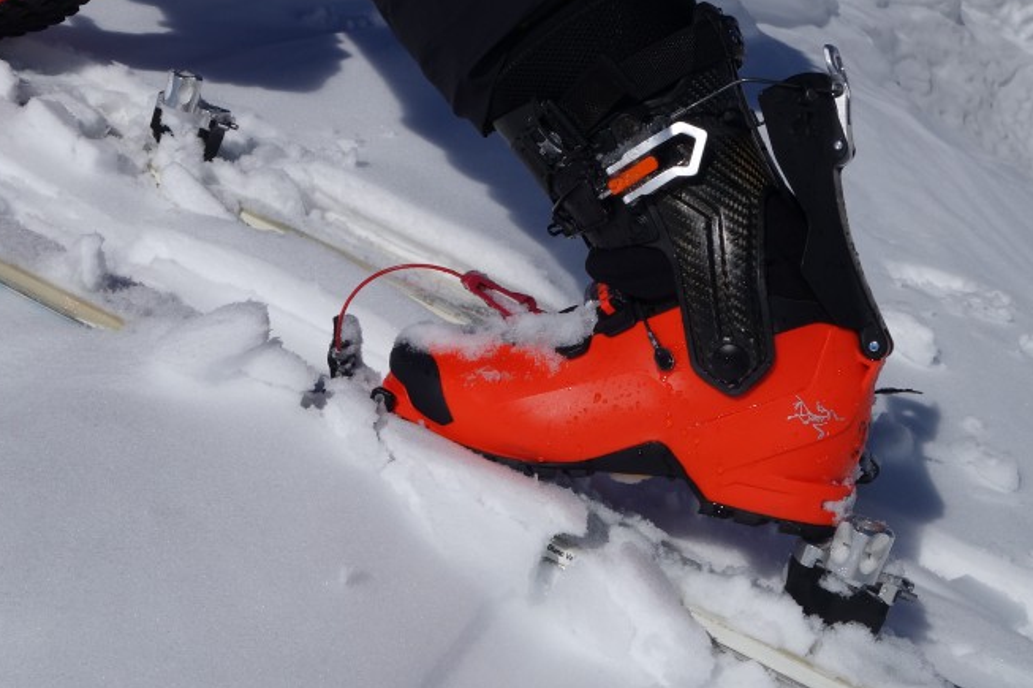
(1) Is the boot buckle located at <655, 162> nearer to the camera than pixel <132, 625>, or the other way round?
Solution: Measured from the camera, the closer of pixel <132, 625> and the boot buckle located at <655, 162> is pixel <132, 625>.
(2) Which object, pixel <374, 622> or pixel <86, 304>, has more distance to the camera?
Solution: As for pixel <374, 622> and pixel <86, 304>, the farther away is pixel <86, 304>.
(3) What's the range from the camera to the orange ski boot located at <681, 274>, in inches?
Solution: Measured from the camera, the orange ski boot located at <681, 274> is 34.1 inches away.
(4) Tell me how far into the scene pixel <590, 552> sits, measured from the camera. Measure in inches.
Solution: In this image, the depth of pixel <590, 552> is roughly 33.2 inches.
